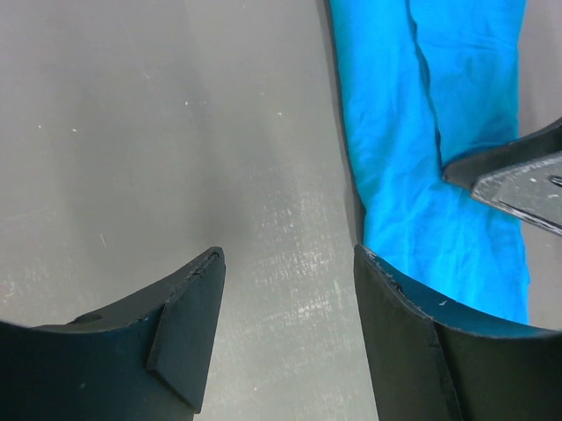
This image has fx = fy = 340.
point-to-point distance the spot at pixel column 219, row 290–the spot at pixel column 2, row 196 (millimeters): 117
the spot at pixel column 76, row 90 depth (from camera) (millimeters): 171
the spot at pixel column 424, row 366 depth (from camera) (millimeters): 71
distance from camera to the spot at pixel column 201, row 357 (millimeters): 113
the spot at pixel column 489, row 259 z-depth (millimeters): 255
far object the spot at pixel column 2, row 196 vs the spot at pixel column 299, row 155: spot at pixel column 299, row 155
